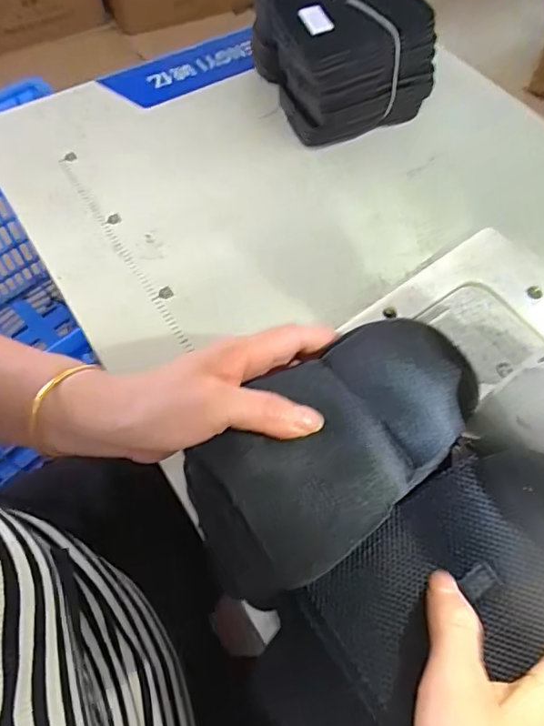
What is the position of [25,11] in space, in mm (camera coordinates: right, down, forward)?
(-812, -1160, 1603)

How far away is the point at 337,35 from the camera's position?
45.8 cm

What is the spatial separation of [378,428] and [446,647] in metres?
0.102

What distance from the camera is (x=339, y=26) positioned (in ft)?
1.509

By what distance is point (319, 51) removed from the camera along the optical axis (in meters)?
0.457

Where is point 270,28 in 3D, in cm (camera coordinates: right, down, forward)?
(-0.2, -34.1, 50.4)

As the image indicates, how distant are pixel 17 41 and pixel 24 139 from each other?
177.1 centimetres

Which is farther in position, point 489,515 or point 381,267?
point 381,267

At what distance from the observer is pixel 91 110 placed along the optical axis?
53.2 cm

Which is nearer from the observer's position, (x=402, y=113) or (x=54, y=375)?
(x=54, y=375)

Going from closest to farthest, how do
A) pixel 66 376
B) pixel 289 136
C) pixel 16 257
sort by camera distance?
1. pixel 66 376
2. pixel 289 136
3. pixel 16 257

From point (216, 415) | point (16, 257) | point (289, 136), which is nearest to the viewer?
point (216, 415)

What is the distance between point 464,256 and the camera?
43.0cm

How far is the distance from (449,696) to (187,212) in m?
0.400

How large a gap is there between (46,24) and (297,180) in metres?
1.774

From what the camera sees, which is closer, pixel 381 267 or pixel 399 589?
pixel 399 589

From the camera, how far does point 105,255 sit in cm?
44.4

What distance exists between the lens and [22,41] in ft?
5.908

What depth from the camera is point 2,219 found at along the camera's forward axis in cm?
91.0

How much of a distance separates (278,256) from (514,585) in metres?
0.314

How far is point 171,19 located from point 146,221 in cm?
197.1

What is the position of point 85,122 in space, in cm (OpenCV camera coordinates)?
(-20.1, -25.9, 53.0)

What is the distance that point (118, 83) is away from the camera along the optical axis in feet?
1.802
